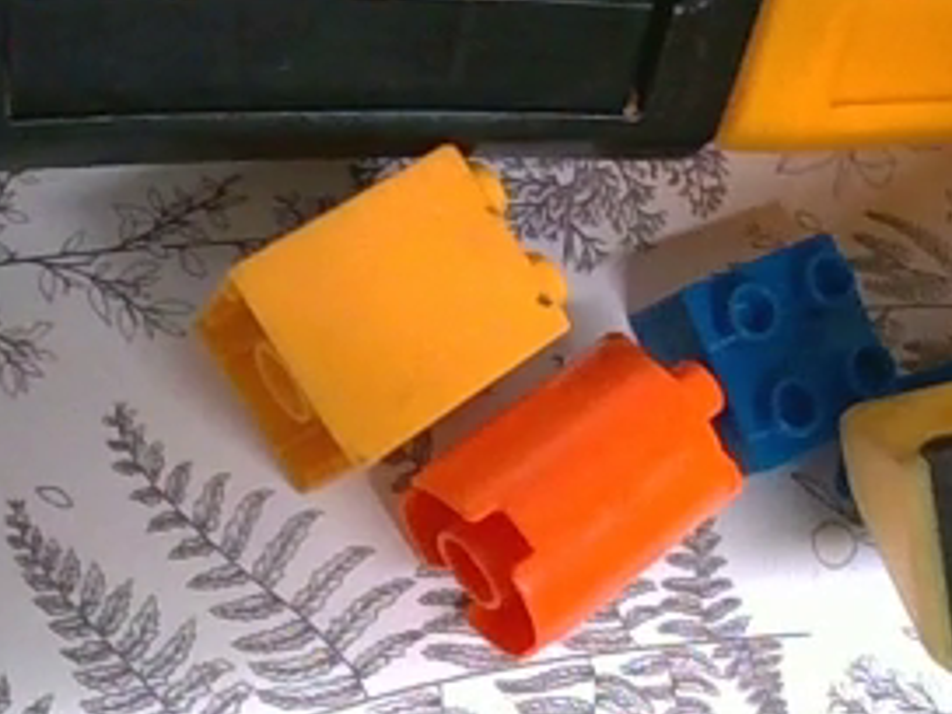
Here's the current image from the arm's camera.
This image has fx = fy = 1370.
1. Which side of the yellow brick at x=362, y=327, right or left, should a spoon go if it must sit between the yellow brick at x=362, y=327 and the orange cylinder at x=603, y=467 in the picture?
Right
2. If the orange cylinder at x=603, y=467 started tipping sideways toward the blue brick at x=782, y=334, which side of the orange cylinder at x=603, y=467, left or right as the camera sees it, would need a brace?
Right
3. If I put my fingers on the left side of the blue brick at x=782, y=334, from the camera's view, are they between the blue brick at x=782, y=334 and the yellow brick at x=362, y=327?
Yes
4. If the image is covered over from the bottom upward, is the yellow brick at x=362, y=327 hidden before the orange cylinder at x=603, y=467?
No
